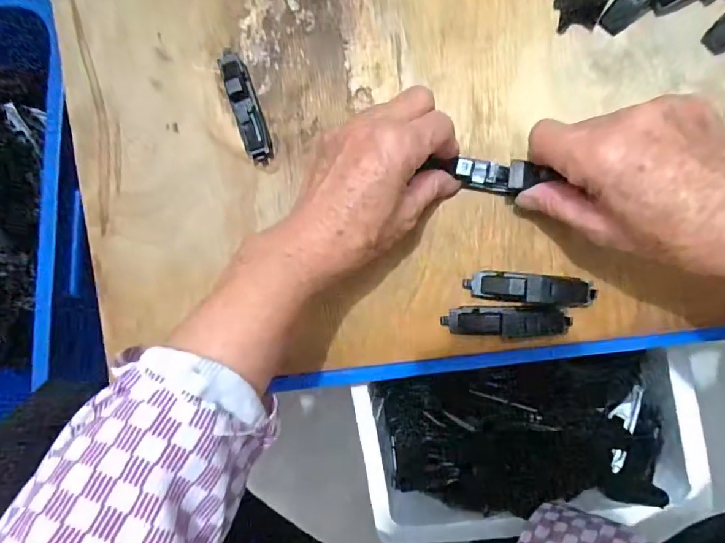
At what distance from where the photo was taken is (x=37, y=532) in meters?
0.17

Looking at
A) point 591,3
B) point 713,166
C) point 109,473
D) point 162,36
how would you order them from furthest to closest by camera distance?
1. point 162,36
2. point 591,3
3. point 713,166
4. point 109,473

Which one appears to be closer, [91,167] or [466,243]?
[466,243]

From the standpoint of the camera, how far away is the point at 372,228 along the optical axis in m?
0.25

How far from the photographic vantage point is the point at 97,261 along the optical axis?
0.35 meters

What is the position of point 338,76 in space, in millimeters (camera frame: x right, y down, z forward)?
(-17, -140, 318)

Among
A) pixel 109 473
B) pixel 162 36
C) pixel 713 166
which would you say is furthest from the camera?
pixel 162 36

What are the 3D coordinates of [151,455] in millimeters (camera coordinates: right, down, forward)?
(-90, 78, 189)

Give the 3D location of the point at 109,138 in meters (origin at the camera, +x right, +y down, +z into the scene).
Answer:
(-0.195, -0.103, 0.342)

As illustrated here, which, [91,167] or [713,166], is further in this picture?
[91,167]

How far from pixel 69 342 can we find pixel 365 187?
0.33 meters

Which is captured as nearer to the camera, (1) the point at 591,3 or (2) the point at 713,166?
(2) the point at 713,166

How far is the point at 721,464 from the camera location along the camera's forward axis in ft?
1.89

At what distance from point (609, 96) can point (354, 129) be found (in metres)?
0.18

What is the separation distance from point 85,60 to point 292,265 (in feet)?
0.85

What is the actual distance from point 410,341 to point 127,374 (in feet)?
0.60

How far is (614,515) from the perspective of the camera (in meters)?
0.41

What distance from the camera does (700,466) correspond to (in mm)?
388

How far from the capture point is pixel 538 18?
296 mm

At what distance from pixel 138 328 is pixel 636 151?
34.8cm

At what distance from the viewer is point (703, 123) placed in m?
0.22

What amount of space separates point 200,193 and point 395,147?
16.9 centimetres

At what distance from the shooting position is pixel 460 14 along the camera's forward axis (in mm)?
305
